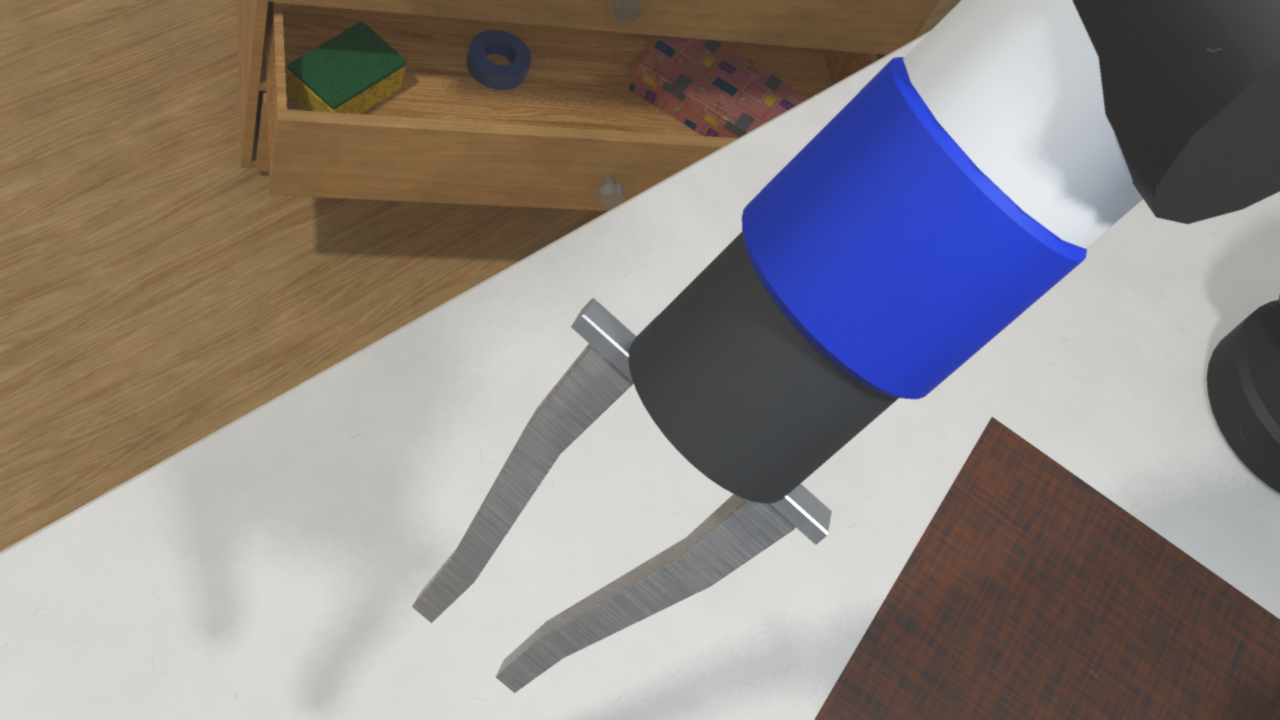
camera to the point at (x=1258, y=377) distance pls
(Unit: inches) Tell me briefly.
Looks like 31.1 inches.
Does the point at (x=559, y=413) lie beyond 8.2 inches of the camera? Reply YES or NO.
YES
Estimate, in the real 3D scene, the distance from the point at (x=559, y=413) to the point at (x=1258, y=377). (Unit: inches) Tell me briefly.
~19.2 inches
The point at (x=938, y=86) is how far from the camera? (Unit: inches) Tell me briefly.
Maybe 14.7 inches.
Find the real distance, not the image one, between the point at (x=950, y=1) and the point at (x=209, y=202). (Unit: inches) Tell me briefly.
Roughly 40.0 inches.
